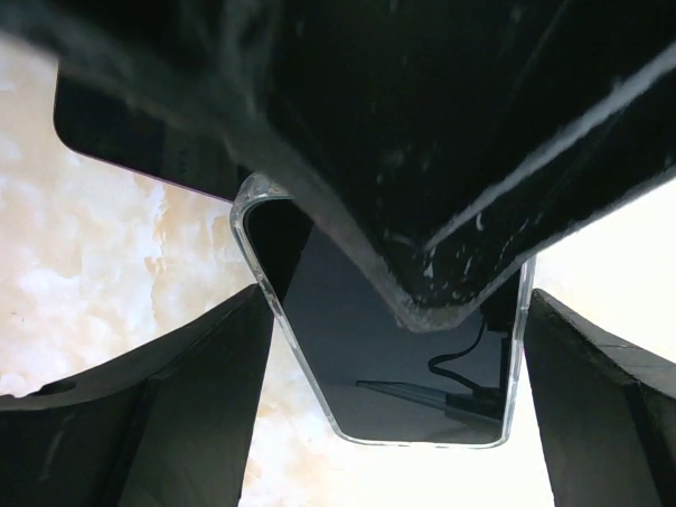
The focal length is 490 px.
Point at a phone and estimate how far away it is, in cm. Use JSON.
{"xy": [411, 388], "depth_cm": 16.8}
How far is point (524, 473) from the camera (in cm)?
22.8
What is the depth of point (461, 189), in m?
0.07
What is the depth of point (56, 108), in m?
0.18
